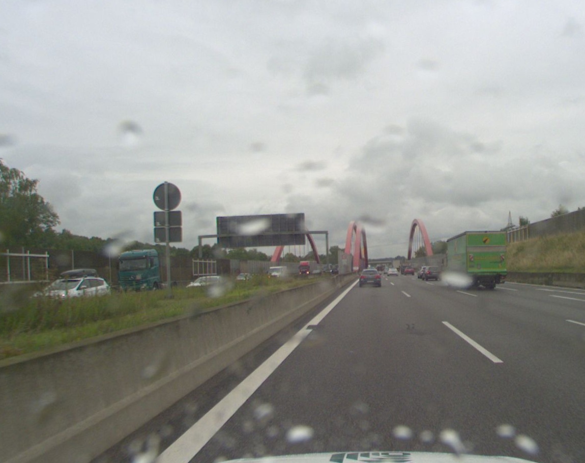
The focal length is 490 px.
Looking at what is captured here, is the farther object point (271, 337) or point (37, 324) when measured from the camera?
point (271, 337)

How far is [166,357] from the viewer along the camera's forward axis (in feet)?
19.6

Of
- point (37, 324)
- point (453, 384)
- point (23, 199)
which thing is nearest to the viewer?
point (453, 384)

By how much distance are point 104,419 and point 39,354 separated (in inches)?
33.9

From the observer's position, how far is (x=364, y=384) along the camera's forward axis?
6227 mm

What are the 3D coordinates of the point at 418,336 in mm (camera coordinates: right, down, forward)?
(2815, 2276, 10407)

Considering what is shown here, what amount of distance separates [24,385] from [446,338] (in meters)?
8.17

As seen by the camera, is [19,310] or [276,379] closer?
[19,310]

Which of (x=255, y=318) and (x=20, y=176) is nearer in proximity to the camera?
(x=255, y=318)

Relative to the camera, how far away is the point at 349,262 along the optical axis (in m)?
79.1

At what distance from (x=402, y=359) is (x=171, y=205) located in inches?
332

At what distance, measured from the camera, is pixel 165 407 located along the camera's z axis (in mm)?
5541

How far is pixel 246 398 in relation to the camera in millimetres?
5913

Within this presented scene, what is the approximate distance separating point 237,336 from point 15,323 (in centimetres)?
353

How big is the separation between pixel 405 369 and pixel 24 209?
5298 centimetres

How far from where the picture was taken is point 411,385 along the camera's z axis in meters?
6.09

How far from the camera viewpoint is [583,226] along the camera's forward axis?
161ft

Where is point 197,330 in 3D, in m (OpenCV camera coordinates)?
(-1.28, 1.37, 7.09)

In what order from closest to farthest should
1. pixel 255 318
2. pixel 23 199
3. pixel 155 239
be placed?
pixel 255 318 → pixel 155 239 → pixel 23 199

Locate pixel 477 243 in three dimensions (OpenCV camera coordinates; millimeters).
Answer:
(11591, 730, 29205)

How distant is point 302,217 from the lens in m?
78.7

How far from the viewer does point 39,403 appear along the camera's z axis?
3824mm

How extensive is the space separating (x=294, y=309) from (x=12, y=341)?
412 inches
